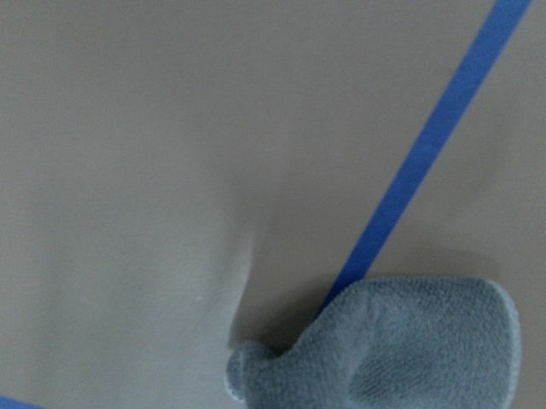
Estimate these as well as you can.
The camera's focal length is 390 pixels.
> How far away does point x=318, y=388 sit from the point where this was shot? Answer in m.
0.141 m.
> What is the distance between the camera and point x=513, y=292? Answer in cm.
16.6 cm.
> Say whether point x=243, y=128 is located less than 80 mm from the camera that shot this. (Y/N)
N.
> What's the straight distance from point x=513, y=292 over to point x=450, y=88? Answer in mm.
91 mm.
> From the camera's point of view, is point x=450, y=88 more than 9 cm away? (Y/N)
Y.
